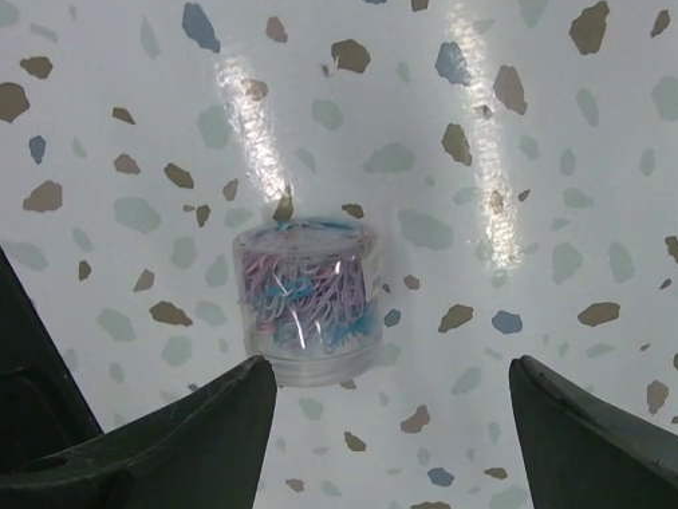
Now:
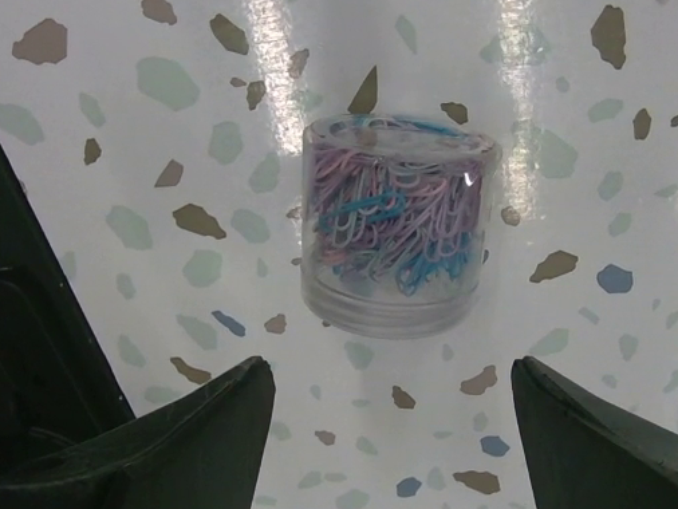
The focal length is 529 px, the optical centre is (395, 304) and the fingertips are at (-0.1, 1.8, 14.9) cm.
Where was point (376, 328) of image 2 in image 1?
[310, 380]
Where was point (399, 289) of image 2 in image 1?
[323, 349]
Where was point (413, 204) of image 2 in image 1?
[322, 283]
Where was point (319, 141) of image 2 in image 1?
[241, 248]
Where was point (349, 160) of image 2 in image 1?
[265, 259]
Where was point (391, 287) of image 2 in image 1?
[317, 348]
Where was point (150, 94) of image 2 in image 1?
[125, 224]
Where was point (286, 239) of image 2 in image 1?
[240, 320]
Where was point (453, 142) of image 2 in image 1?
[351, 234]
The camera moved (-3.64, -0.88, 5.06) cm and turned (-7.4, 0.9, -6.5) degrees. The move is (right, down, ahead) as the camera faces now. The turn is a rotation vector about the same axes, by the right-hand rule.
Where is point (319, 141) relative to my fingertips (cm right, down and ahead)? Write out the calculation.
Same point in image 1: (241, 248)
Lens distortion: small
Without the rotation = (241, 248) rotated by (7.4, -0.9, 6.5) degrees = (240, 159)
Parallax in x = 240 - 319 = -79 px
Pixels from centre = 240 - 395 = -155 px
Depth = (focal length × move right - pixels from centre × move ahead) / parallax = (529 × (-3.64) - (-155) × 5.06) / (-79) = (-1925.56 - (-784.3)) / (-79) = -1141.26 / (-79) = 14.4 cm
Right of the camera = (x - centre x) × depth / focal length = (319 - 395) × 14.4 / 529 = -2.1 cm
Down from the camera = (y - centre y) × depth / focal length = (141 - 304) × 14.4 / 529 = -4.4 cm
From the fingertips = (right, down, depth) - fingertips = (-2.1, -4.4, 14.4) - (-0.1, 1.8, 14.9) = (-2.0, -6.2, -0.5) cm
Between the fingers? no
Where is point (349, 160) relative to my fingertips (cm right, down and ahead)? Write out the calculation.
Same point in image 1: (265, 259)
Lens distortion: small
Without the rotation = (265, 259) rotated by (7.4, -0.9, 6.5) degrees = (263, 173)
Parallax in x = 263 - 349 = -86 px
Pixels from centre = 263 - 395 = -132 px
Depth = (focal length × move right - pixels from centre × move ahead) / parallax = (529 × (-3.64) - (-132) × 5.06) / (-86) = (-1925.56 - (-667.92)) / (-86) = -1257.64 / (-86) = 14.6 cm
Right of the camera = (x - centre x) × depth / focal length = (349 - 395) × 14.6 / 529 = -1.3 cm
Down from the camera = (y - centre y) × depth / focal length = (160 - 304) × 14.6 / 529 = -4.0 cm
From the fingertips = (right, down, depth) - fingertips = (-1.3, -4.0, 14.6) - (-0.1, 1.8, 14.9) = (-1.2, -5.8, -0.3) cm
Between the fingers? no
